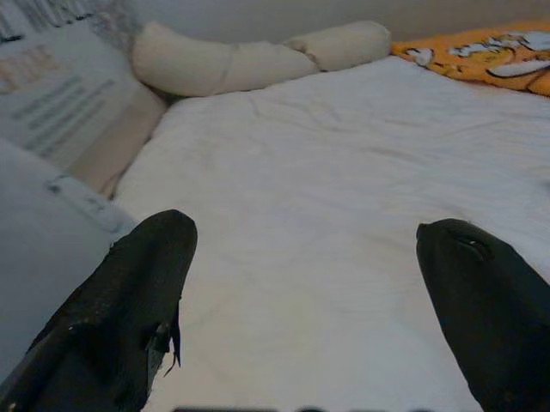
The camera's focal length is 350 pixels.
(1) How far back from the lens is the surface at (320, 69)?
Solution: Approx. 102.5 centimeters
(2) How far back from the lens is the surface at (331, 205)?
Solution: Approx. 46.9 centimeters
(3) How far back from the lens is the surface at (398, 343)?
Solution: Approx. 28.8 centimeters
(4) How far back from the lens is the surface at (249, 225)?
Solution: Approx. 46.1 centimeters
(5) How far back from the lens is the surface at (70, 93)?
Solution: Approx. 63.6 centimeters
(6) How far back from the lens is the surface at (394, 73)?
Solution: Approx. 90.3 centimeters
